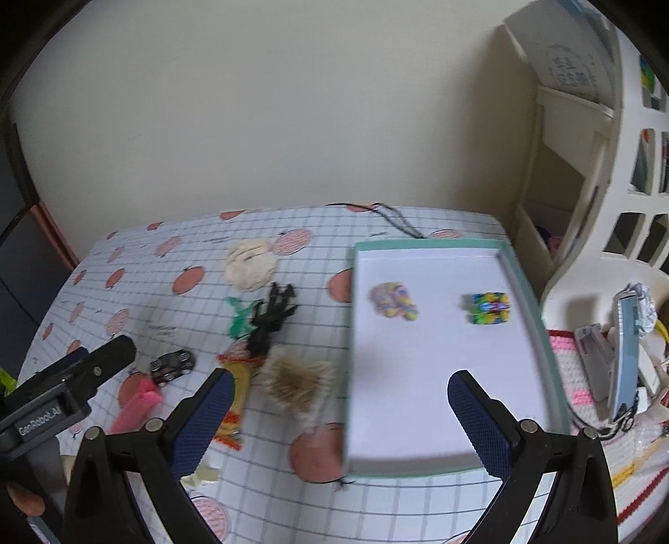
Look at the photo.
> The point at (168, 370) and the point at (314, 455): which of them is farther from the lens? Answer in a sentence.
The point at (168, 370) lies farther out.
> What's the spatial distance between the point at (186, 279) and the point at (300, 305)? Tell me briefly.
roughly 236 mm
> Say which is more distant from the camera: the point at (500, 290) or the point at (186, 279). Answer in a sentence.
The point at (186, 279) lies farther out.
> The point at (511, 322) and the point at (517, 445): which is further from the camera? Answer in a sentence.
The point at (511, 322) is the more distant one.
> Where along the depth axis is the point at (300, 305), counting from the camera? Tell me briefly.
Estimated at 336 mm.
